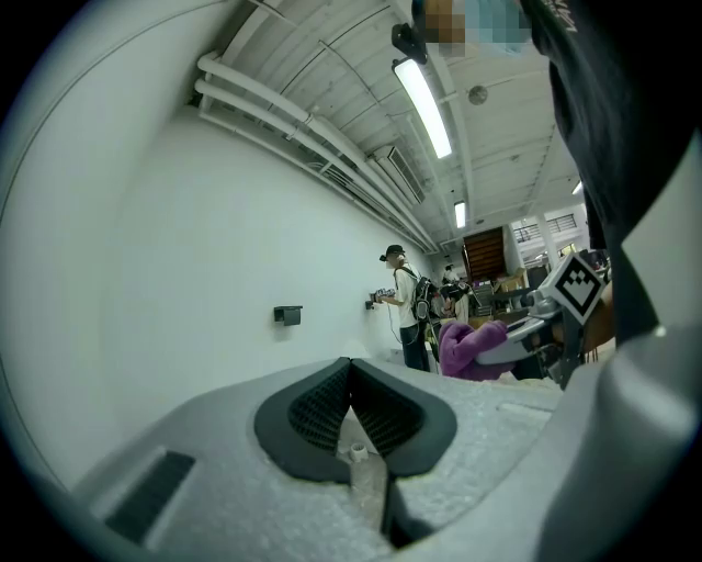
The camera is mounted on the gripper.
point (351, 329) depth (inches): 66
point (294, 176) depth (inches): 59
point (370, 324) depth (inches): 77
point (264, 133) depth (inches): 49
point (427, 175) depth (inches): 89
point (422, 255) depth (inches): 199
